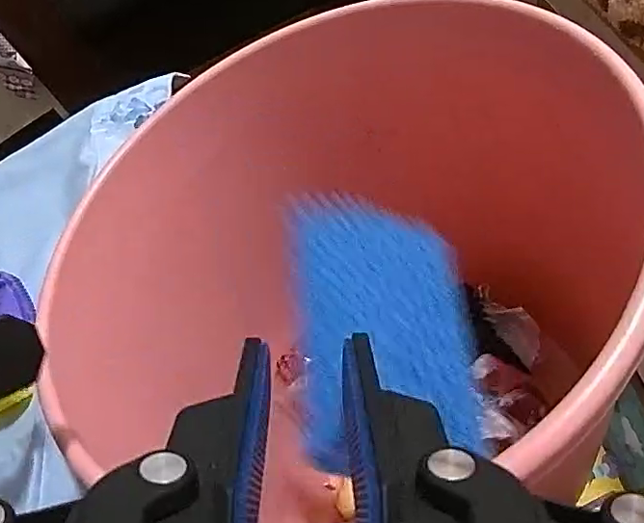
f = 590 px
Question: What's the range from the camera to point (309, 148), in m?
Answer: 0.288

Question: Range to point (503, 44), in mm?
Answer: 210

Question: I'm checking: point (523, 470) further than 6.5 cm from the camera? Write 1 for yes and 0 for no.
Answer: 1

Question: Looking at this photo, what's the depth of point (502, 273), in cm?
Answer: 30.7

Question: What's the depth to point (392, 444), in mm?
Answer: 87

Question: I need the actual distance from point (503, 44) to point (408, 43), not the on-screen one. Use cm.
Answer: 4.6

